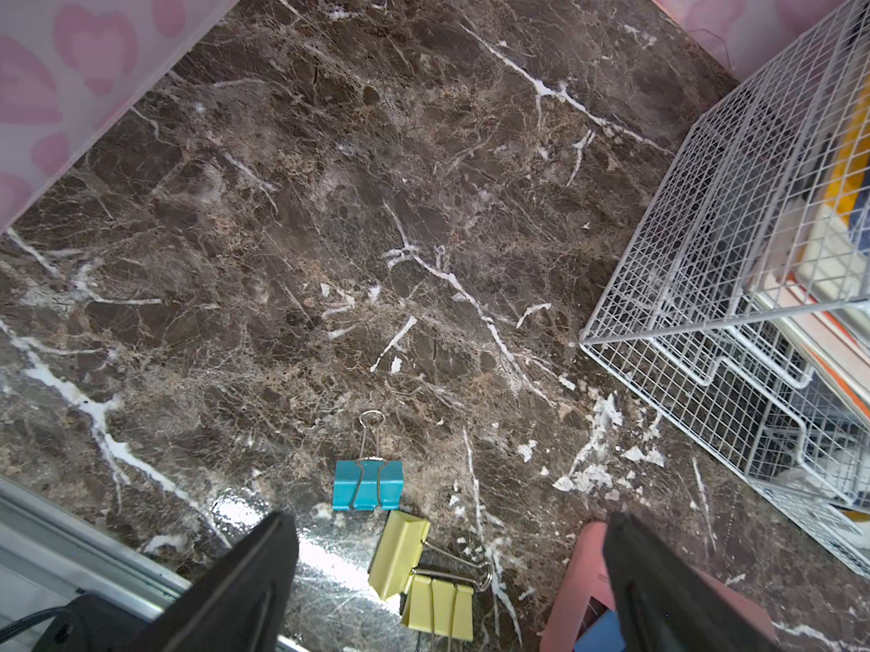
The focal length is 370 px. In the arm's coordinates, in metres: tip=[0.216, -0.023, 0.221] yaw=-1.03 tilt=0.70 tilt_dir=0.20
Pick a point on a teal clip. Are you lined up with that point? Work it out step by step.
Teal clip: at (368, 486)
Going straight down, the gripper lands at: (382, 441)
Offset right in the picture ≈ -0.010 m
Offset up in the picture ≈ -0.027 m
Picture right, in the arm's axes = (cos(yaw), sin(yaw)) = (cos(-1.03), sin(-1.03)) = (0.515, -0.857)
Picture up, in the arm's axes = (-sin(yaw), cos(yaw)) = (0.857, 0.515)
Move = offset right × picture right + offset up × picture up = -0.010 × (0.515, -0.857) + (-0.027) × (0.857, 0.515) = (-0.028, -0.005) m
Goal = tip + move = (0.216, -0.023) + (-0.028, -0.005) = (0.188, -0.028) m
Distance to move = √((-0.028)² + (-0.005)²) = 0.028 m
Lined up (within 0.02 m)? 0.028 ≥ 0.02, so no
